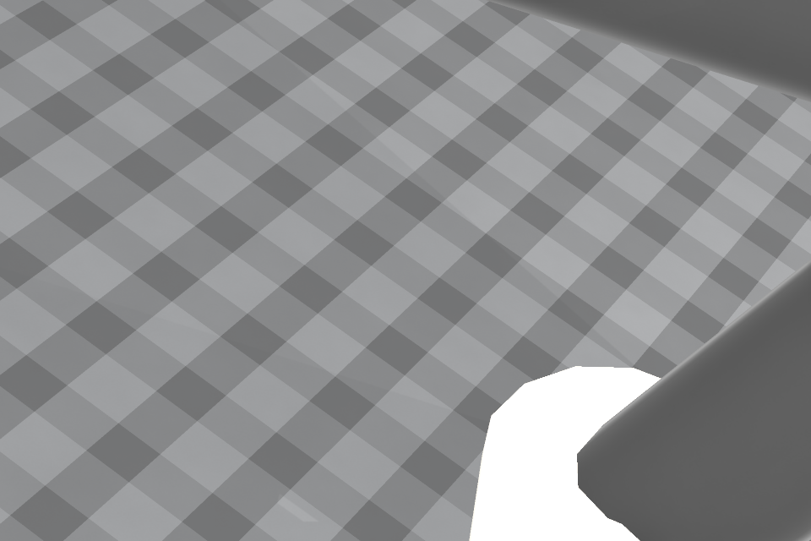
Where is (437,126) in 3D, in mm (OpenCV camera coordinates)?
(17, -77, 1112)

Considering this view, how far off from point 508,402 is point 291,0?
1.402 feet

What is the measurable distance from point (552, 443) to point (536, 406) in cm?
2.5

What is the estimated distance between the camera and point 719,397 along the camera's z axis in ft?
2.23

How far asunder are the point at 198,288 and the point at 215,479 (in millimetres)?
114

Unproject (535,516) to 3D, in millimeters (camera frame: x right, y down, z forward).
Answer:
(45, 85, 718)

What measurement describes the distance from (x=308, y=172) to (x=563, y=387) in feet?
1.03

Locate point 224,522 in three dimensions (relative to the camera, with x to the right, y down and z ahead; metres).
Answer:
(-0.075, 0.104, 0.860)

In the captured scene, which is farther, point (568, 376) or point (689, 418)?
point (568, 376)

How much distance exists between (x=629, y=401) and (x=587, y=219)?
0.35 m

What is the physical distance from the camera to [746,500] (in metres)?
0.68

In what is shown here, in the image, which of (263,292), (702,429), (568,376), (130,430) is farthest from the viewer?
(263,292)

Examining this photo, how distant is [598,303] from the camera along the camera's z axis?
1.05 m

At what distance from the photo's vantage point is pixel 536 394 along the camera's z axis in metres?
0.77

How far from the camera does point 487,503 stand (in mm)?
748

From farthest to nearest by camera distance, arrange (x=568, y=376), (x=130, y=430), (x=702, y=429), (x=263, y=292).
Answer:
(x=263, y=292), (x=130, y=430), (x=568, y=376), (x=702, y=429)

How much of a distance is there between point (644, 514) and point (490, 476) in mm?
78

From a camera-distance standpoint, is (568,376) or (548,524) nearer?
(548,524)

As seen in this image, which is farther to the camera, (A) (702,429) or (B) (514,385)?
(B) (514,385)

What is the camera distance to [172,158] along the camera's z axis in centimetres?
101.5

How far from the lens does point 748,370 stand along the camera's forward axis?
672mm

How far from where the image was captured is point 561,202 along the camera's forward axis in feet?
3.62

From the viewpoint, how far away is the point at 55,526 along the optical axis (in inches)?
32.60
